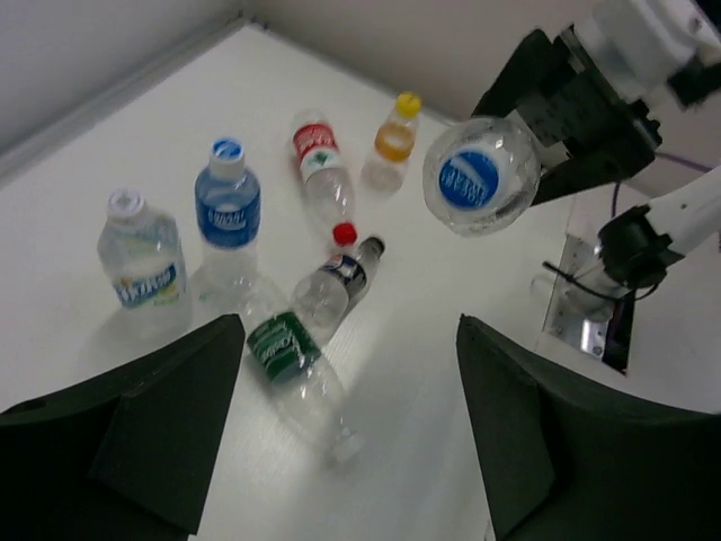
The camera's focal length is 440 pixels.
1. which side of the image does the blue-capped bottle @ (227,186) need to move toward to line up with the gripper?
right
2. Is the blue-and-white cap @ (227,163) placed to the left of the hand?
yes
